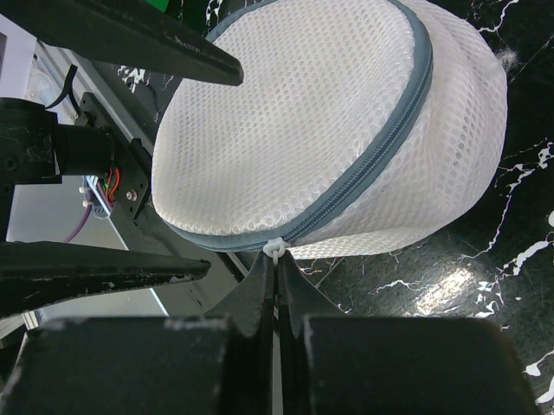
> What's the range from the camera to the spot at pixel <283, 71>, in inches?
Approximately 6.5 in.
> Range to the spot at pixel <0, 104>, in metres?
I'd estimate 0.325 m.
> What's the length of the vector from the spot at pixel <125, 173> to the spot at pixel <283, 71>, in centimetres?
About 32.6 cm, straight-line.
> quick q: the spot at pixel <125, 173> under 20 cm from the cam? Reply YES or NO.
NO
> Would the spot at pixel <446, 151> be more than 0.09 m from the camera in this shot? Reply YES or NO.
YES
